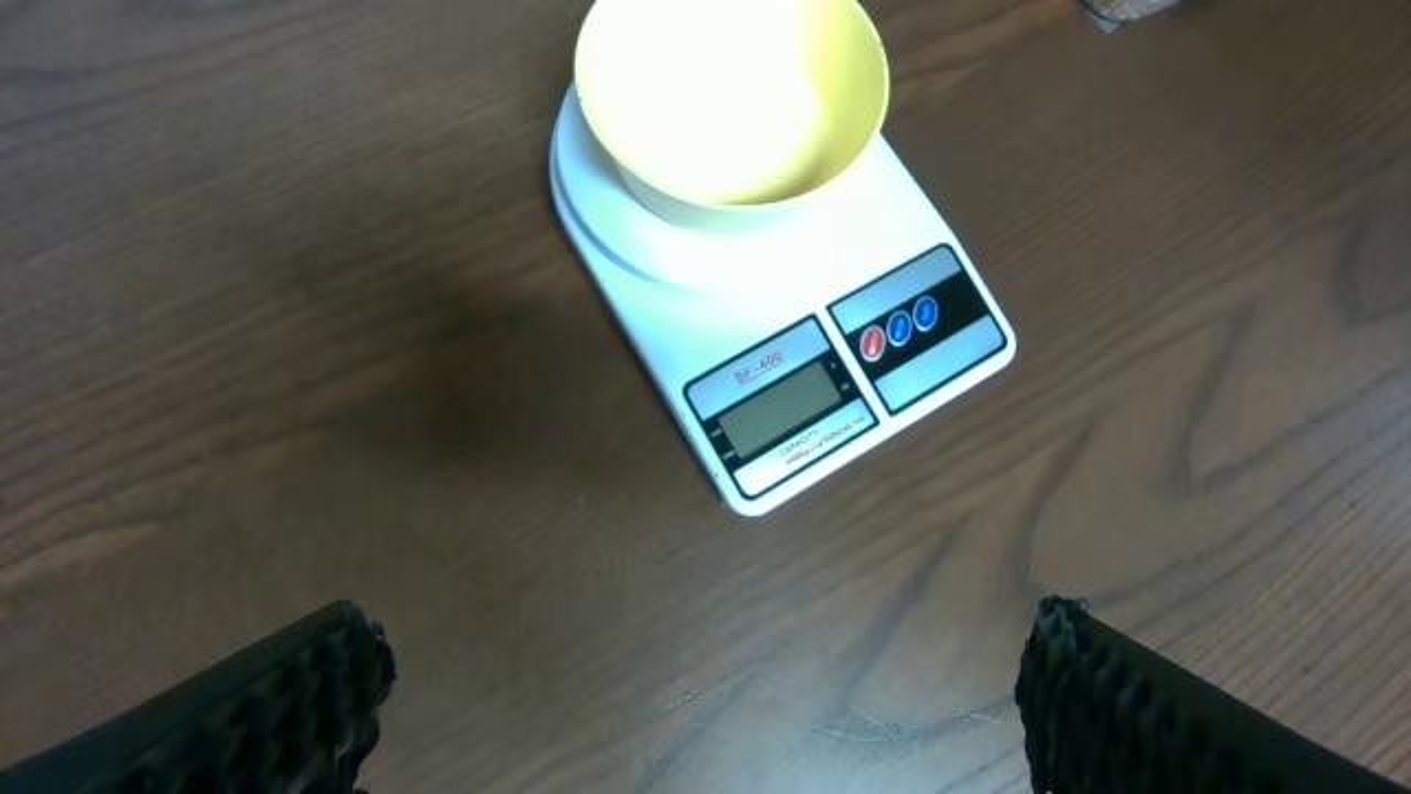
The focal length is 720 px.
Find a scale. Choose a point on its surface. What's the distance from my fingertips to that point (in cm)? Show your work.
Where the fingertips would meet: pixel (705, 651), depth ≈ 9.5 cm
Scale: pixel (816, 323), depth ≈ 31.0 cm
Forward = object depth - fingertip depth = 31.0 - 9.5 = 21.5 cm
Right of the fingertips ≈ 4.6 cm
Down from the fingertips ≈ -6.6 cm
Distance = √(forward² + right² + down²) = √(21.5² + 4.6² + (-6.6)²) = 23.0 cm
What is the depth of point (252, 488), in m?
0.292
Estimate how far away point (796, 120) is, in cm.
30.7
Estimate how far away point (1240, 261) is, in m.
0.360
